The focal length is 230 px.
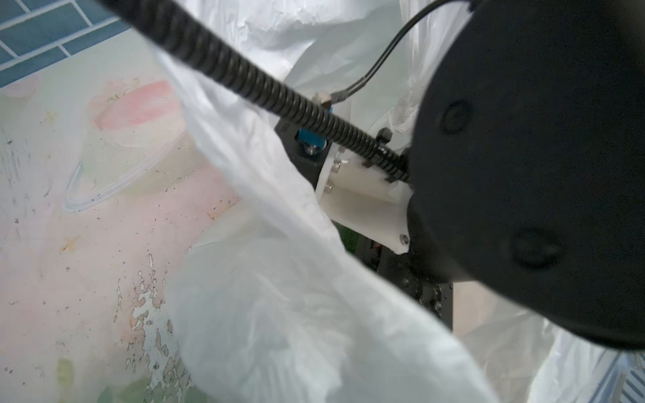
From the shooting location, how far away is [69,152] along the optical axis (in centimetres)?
32.0

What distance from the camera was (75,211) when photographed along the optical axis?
0.289 metres

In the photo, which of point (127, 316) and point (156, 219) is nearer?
point (127, 316)

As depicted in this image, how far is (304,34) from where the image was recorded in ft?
0.430

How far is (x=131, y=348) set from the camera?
0.236 m

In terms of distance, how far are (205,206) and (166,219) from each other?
0.161 ft

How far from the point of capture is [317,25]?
5.38 inches

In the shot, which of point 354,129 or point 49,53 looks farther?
point 49,53

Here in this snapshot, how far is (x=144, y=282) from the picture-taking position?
26.0 cm

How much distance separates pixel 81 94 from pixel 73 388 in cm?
39.1

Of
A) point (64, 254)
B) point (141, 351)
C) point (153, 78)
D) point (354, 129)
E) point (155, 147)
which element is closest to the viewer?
point (354, 129)

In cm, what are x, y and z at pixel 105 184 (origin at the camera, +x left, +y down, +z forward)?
(27.9, -4.5, 30.3)

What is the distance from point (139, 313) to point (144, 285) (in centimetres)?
2.8

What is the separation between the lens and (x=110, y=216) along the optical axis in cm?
28.7

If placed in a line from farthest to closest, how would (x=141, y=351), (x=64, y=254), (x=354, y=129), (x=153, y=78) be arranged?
(x=153, y=78)
(x=64, y=254)
(x=141, y=351)
(x=354, y=129)

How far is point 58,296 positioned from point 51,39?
1.397 ft

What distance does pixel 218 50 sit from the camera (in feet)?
0.187

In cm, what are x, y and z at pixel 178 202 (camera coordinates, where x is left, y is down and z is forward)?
(17.6, -2.1, 29.4)

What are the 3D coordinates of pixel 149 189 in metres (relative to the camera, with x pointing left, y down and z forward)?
(0.219, -0.038, 0.301)

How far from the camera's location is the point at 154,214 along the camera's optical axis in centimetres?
28.9

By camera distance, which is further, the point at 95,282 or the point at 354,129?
the point at 95,282

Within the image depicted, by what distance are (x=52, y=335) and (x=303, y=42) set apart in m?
0.361

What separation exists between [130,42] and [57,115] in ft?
0.551
